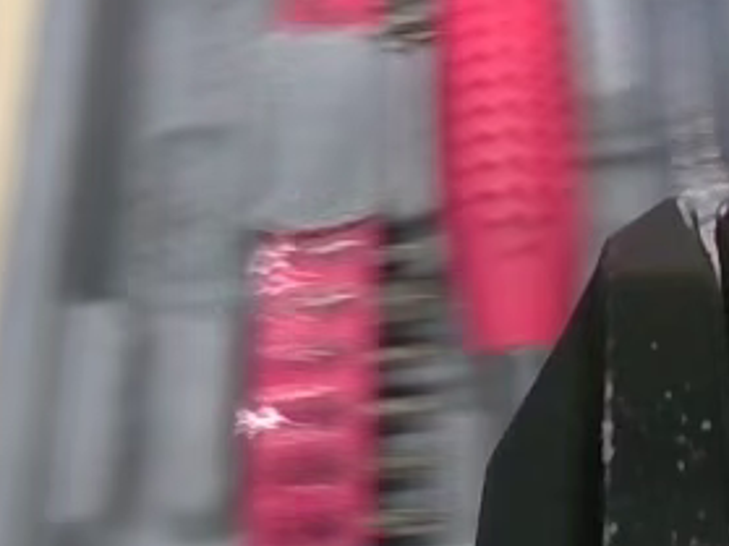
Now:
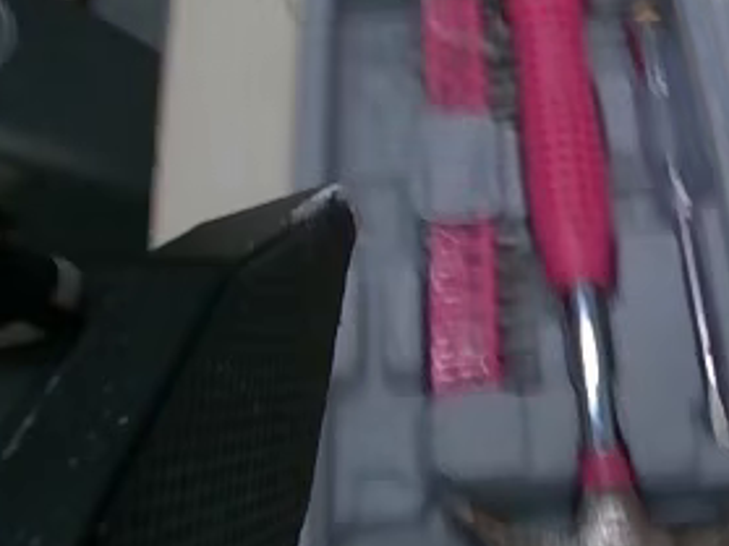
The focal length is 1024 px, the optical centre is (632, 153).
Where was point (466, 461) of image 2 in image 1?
out of view
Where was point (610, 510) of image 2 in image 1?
out of view
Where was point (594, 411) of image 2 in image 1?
out of view
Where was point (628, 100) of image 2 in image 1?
[625, 6]
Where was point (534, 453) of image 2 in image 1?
out of view
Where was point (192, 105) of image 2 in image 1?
out of view
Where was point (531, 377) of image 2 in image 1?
[432, 508]
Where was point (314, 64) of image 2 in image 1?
out of view
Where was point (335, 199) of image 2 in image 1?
on the gripper
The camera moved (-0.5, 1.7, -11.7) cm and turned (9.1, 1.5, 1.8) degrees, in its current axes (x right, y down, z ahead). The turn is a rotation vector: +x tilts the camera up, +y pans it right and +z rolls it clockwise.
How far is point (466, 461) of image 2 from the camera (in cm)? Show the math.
Same point in image 1: out of view, so can't triangulate
Depth ≈ 23.0 cm
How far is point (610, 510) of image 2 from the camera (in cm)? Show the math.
Same point in image 1: out of view, so can't triangulate
Depth ≈ 22.7 cm
